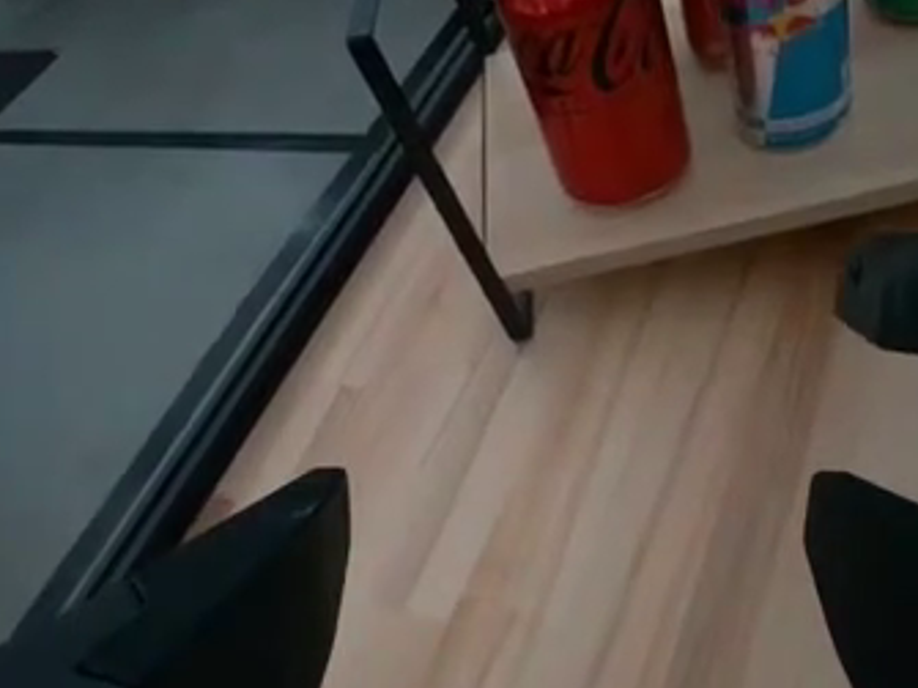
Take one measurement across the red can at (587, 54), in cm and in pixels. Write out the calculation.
True span ≈ 6.1 cm
Edge pixels: (522, 70), (666, 36)
Span in the image = √((666 − 522)² + (70 − 36)²) = 148 px
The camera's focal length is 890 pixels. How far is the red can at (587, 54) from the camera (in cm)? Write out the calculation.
Depth = focal length × true span / span in the image = 890 × 6.1 / 148 = 36.7 cm
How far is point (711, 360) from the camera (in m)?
0.410
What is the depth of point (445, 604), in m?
0.371
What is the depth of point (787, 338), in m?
0.404
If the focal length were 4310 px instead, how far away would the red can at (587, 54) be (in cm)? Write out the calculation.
Depth = focal length × true span / span in the image = 4310 × 6.1 / 148 = 177.6 cm
